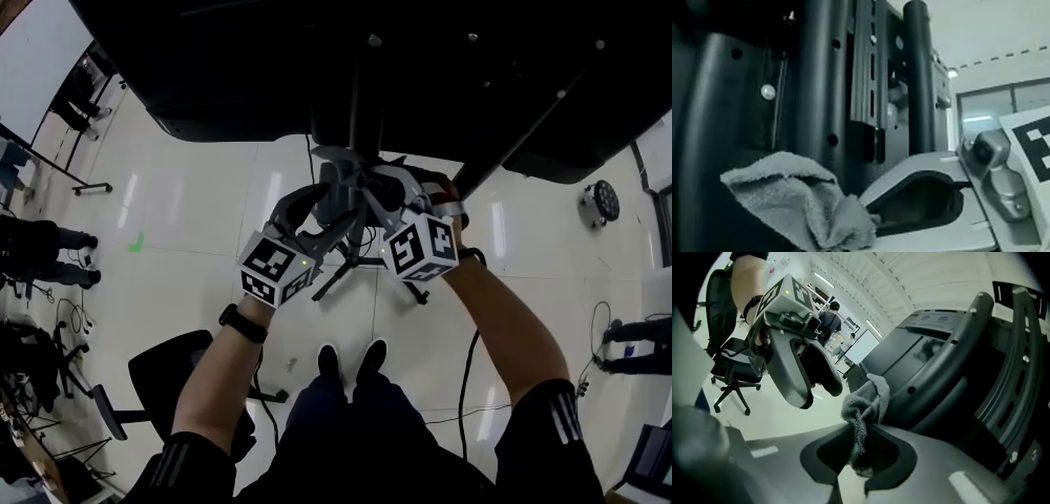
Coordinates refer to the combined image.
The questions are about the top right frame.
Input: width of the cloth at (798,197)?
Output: 5.0 centimetres
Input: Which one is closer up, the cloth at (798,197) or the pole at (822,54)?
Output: the cloth
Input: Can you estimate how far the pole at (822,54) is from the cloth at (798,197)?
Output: 12.9 centimetres
